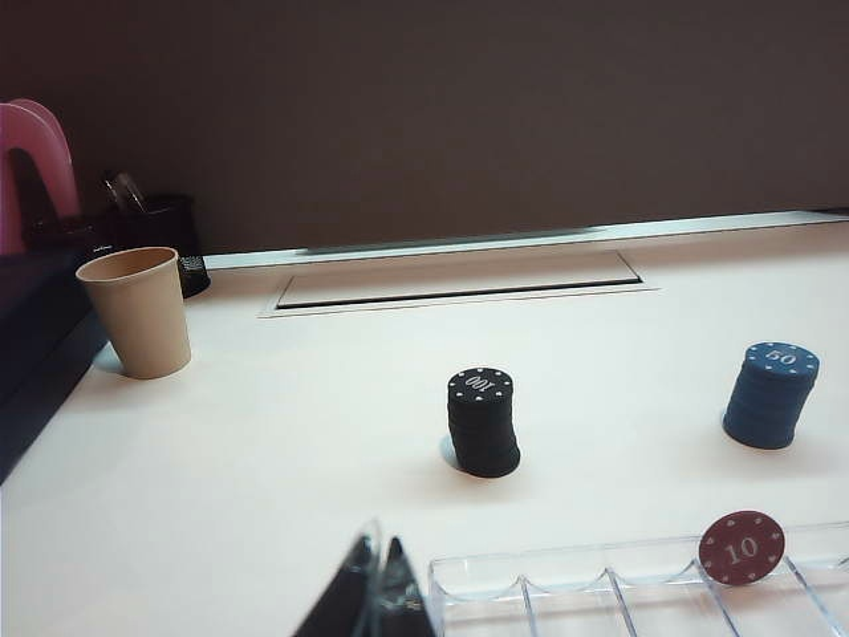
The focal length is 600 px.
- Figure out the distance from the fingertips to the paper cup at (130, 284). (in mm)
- About 426 mm
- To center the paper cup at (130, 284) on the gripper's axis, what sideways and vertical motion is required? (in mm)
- 223 mm left / 118 mm down
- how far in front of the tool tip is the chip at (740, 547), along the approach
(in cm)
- About 12.0 cm
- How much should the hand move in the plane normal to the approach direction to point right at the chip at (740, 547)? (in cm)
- 14.1 cm right / 13.6 cm down
